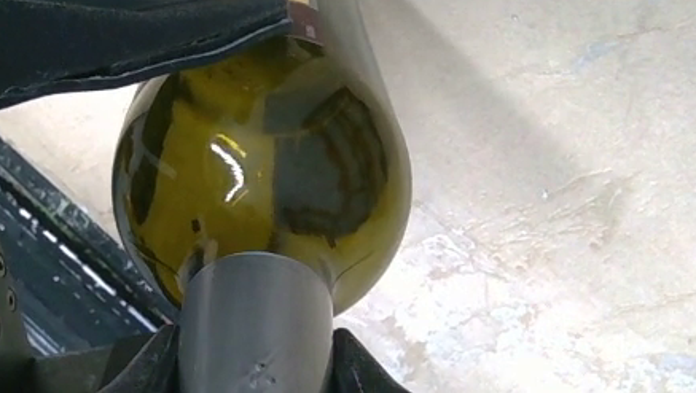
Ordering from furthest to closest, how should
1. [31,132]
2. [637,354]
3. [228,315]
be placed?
[31,132], [637,354], [228,315]

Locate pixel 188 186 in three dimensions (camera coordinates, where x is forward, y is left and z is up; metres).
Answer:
(0.147, 0.034, 0.002)

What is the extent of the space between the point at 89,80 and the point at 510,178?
0.242 metres

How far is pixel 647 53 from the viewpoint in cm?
31.3

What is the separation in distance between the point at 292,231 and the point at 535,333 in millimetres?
237

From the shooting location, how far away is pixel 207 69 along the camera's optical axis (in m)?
0.150

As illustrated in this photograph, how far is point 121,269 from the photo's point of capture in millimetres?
398

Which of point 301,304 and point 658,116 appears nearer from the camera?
point 301,304

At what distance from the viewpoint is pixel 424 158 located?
13.50 inches

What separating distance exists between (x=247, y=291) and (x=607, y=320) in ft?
0.858

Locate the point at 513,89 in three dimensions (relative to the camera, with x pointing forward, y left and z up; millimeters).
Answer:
(327, -73, 47)

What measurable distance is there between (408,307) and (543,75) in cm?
12.9

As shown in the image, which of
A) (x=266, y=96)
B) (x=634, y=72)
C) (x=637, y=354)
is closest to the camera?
(x=266, y=96)

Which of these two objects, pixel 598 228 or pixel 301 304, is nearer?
pixel 301 304

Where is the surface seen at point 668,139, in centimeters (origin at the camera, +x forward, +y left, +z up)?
(31.8, -13.6, 2.3)

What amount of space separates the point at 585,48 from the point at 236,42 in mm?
213

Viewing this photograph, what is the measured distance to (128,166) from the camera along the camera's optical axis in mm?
158

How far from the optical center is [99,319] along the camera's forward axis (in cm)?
40.2

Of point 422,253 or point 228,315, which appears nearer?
point 228,315

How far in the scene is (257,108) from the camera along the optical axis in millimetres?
148

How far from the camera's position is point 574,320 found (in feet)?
1.128

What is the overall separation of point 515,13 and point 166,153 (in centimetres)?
21.5

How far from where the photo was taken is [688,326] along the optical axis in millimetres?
333
